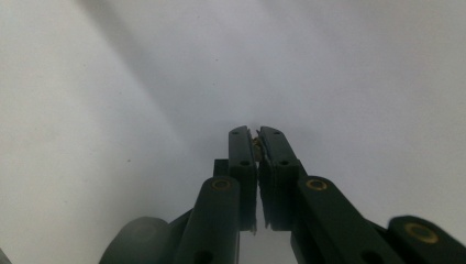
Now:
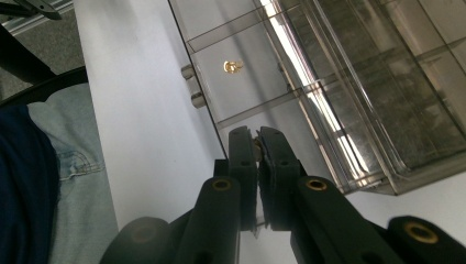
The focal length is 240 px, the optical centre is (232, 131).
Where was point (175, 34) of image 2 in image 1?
out of view
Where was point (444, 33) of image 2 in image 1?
out of view
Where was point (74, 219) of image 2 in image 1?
out of view
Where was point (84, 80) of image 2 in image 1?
out of view
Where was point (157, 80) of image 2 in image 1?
out of view
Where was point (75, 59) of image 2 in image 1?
out of view
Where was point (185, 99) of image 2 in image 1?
out of view
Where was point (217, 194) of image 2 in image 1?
on the gripper
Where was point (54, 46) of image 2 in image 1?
out of view
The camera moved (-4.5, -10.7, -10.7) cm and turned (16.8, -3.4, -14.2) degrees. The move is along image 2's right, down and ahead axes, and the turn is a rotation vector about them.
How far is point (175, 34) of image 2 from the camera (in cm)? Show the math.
Same point in image 1: out of view, so can't triangulate
Estimated depth: about 28.5 cm
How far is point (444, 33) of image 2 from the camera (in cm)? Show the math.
Same point in image 1: out of view, so can't triangulate
Estimated depth: about 23.3 cm
